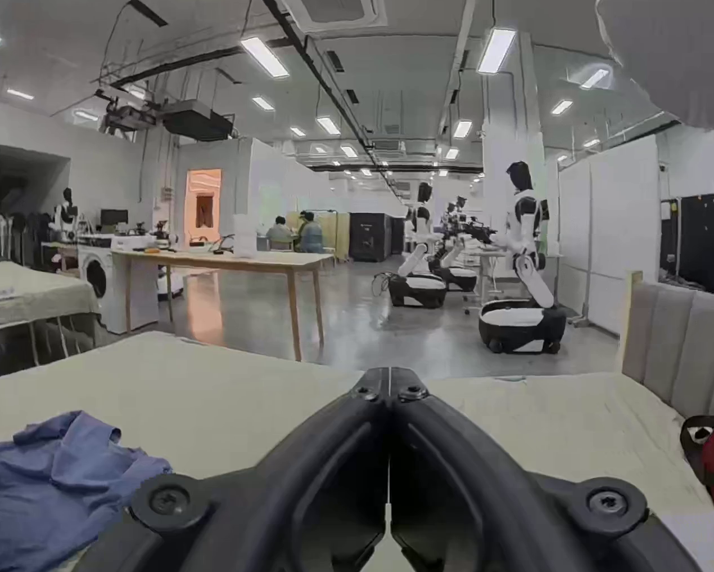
### How far does the surface at (146, 242) sit from the surface at (213, 119)?
5.06 m

### Please compute the straight-line distance between the surface at (356, 179) and the surface at (393, 311).
5.70 m

### Compare the depth of the surface at (146, 242) and the surface at (213, 119). Which is farther?
the surface at (213, 119)

### Would the surface at (393, 311) be more than 6 m from the camera in this shot? Reply YES or NO.
NO

### I'd like the distance from the camera to the surface at (429, 371).
2.17 m

### I'm checking: the surface at (356, 179) further than 4 m from the camera? Reply YES or NO.
YES

### Is the surface at (393, 66) less than 4 m out from the lens? Reply YES or NO.
NO

